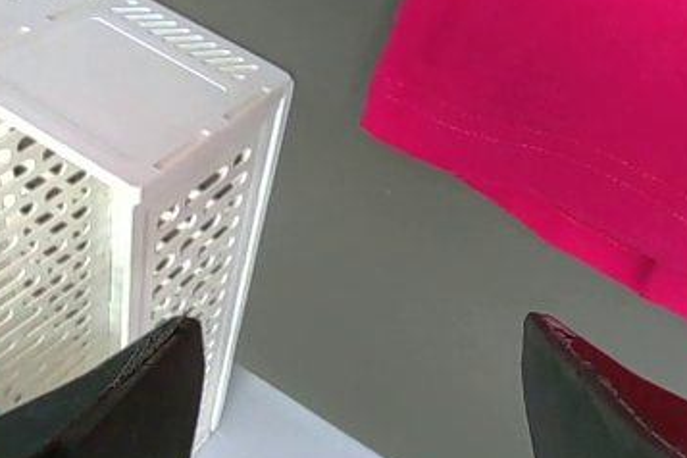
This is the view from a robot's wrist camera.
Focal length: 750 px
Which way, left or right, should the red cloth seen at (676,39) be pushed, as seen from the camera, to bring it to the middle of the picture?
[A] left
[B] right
A
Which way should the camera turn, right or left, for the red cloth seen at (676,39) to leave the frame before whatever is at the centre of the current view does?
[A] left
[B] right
A
